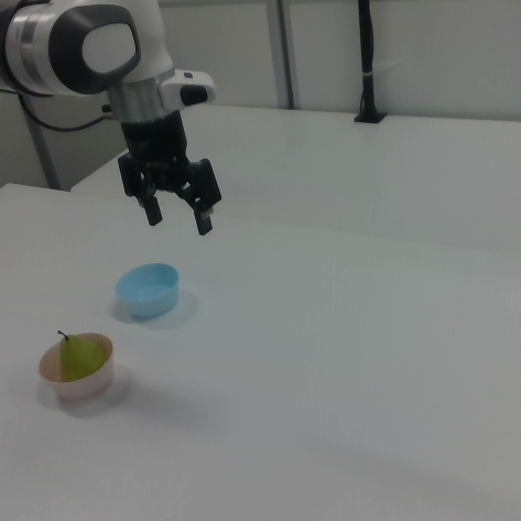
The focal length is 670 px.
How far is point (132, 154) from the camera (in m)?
0.838
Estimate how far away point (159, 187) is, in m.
0.884
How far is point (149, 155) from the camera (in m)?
0.826
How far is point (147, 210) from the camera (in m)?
0.924
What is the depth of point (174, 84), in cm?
79.1
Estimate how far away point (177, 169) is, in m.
0.844
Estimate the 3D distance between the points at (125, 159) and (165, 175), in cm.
7.9
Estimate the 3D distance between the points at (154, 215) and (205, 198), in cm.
12.4
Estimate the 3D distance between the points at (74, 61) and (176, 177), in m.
0.215
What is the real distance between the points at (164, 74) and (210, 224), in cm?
20.3
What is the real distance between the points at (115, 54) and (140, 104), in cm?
8.5
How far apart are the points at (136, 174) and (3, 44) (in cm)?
25.4
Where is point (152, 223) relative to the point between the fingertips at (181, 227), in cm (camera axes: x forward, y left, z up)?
1.5, 4.2, 0.7
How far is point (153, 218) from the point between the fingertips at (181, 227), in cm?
4.5
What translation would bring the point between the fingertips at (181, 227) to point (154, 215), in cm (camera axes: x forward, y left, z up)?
1.6, 3.9, 1.8
